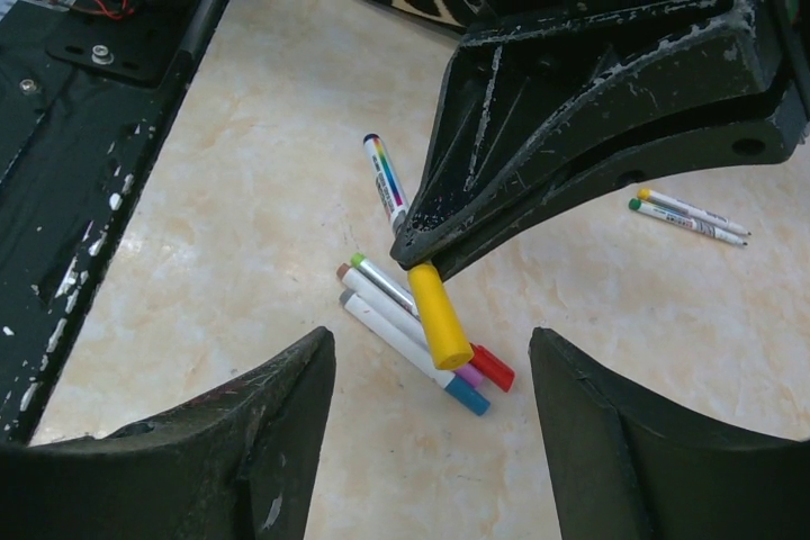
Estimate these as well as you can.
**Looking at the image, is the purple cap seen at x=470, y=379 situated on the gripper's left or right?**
Right.

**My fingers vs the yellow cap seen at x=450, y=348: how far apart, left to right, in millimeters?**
4 mm right.

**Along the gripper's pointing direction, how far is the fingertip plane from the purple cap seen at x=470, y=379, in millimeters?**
Around 75 mm.

